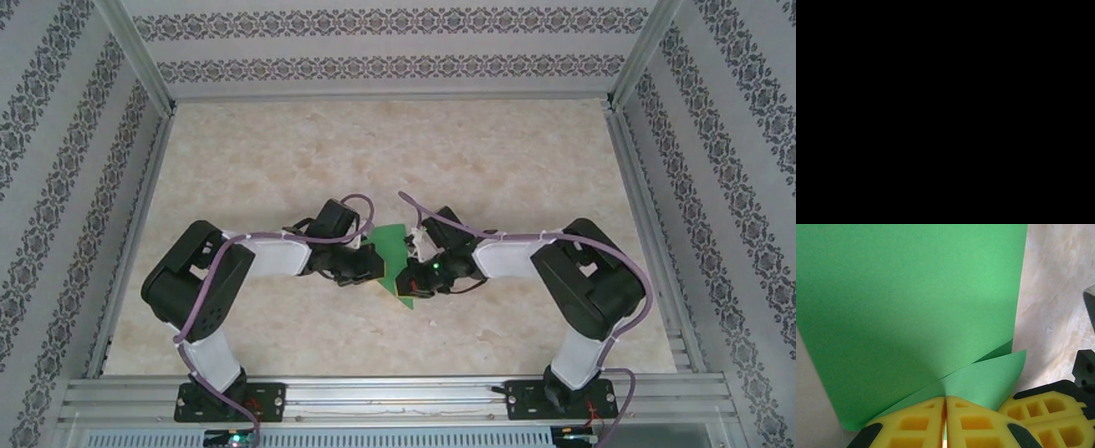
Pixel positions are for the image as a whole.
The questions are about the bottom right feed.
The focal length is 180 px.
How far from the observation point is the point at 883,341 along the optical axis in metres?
0.065

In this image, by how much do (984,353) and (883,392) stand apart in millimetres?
60

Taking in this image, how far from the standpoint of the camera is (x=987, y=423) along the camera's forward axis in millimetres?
69

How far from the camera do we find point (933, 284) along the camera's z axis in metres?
0.071

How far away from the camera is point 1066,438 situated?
0.328 ft

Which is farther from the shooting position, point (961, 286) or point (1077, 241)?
point (1077, 241)

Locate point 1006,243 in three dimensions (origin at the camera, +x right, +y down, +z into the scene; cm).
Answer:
(3.3, -4.8, 9.3)

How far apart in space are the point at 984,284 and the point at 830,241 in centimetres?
6.6

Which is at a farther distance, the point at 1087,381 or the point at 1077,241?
the point at 1077,241

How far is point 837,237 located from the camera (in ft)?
0.158

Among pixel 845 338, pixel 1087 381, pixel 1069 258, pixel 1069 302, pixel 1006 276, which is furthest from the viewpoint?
pixel 1069 302

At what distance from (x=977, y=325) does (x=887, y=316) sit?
0.049 metres

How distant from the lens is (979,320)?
9.5 cm

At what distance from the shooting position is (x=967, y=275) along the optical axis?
0.081 m

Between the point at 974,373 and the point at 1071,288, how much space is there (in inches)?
5.47

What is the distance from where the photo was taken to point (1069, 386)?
4.57 inches

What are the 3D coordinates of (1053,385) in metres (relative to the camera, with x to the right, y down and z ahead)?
(0.074, 0.032, 0.121)
